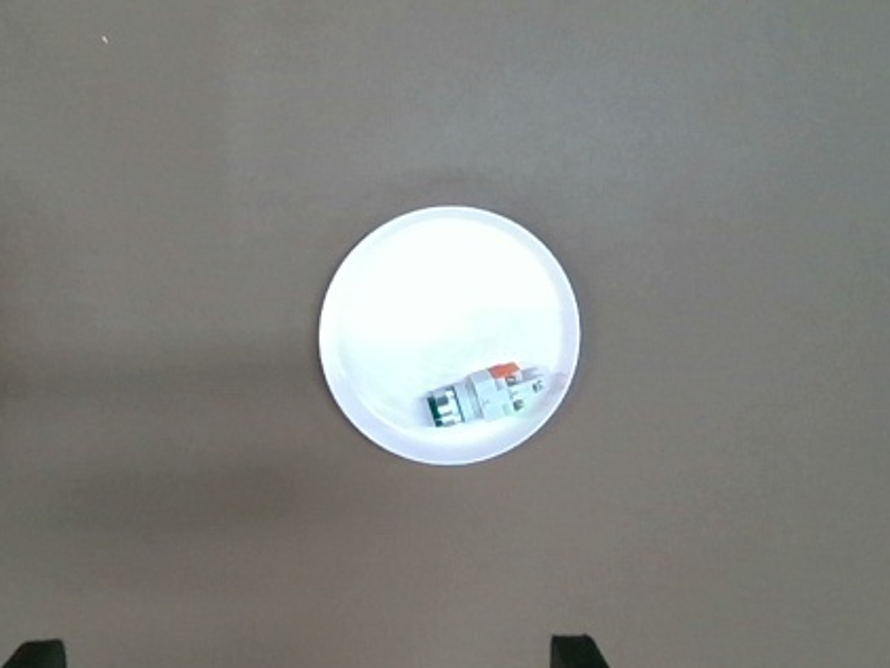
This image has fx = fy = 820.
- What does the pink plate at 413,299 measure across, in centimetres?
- 19 centimetres.
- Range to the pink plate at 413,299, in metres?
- 0.59 metres.
